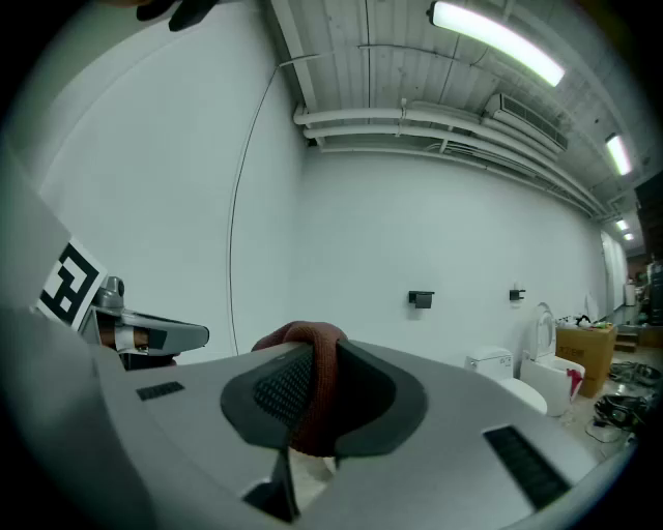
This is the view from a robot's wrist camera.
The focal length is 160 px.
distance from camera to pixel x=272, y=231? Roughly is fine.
42 inches
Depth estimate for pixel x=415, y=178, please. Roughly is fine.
51 inches
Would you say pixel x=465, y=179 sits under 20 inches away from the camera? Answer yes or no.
no
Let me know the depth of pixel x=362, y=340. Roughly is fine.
47 inches
